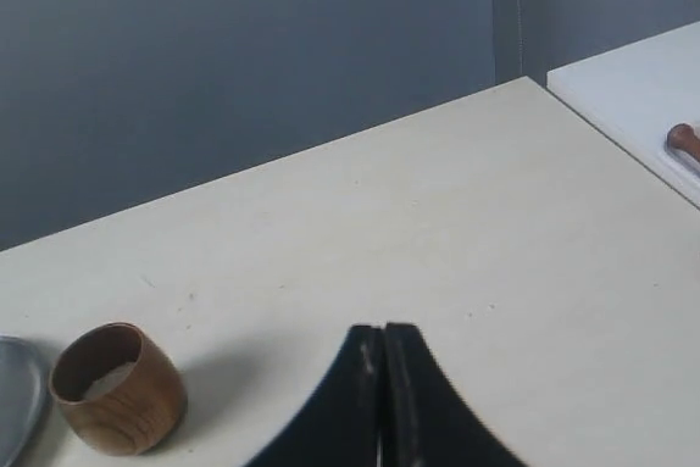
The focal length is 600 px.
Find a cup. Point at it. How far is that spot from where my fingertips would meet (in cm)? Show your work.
Where the fingertips would meet: pixel (386, 366), depth ≈ 12.0 cm
Cup: pixel (95, 368), depth ≈ 44.4 cm
Ahead = object depth − fingertip depth = 44.4 − 12.0 = 32.4 cm
Right of the fingertips ≈ -21.4 cm
Down from the fingertips ≈ 8.6 cm
Total distance = √(ahead² + right² + down²) = √(32.4² + (-21.4)² + 8.6²) = 39.8 cm
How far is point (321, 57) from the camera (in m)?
0.92
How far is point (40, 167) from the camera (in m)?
0.86
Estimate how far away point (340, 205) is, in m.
0.61
